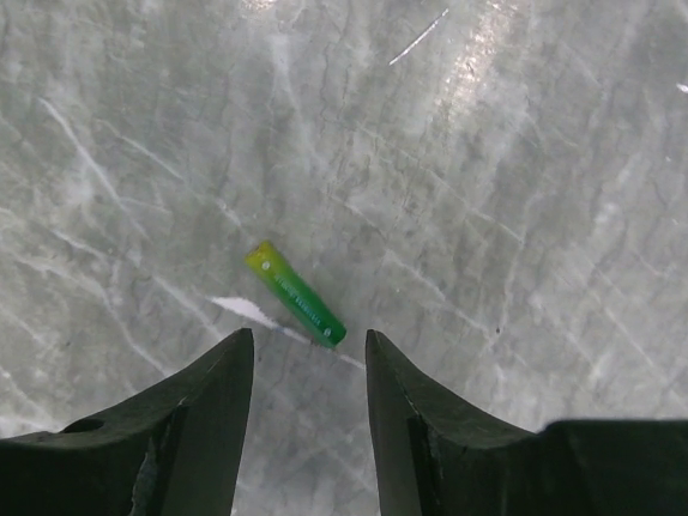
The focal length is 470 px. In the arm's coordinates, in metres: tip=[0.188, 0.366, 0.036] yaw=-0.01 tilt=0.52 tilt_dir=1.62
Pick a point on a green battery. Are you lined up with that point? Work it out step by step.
Green battery: pixel (264, 260)
Where the gripper would land: (309, 325)
Offset right in the image: about -0.015 m
Offset up in the image: about 0.022 m
Image right, in the arm's axes = (cos(yaw), sin(yaw)) = (cos(-0.01), sin(-0.01)) = (1.000, -0.010)
Image up, in the arm's axes = (-sin(yaw), cos(yaw)) = (0.010, 1.000)
Move = offset right * image right + offset up * image up = -0.015 * (1.000, -0.010) + 0.022 * (0.010, 1.000) = (-0.015, 0.022) m
Goal = tip + move = (0.188, 0.366) + (-0.015, 0.022) = (0.173, 0.388) m
Length of the move = sqrt((-0.015)^2 + 0.022^2) = 0.027 m
Lined up (within 0.02 m)? 0.027 >= 0.02, so no
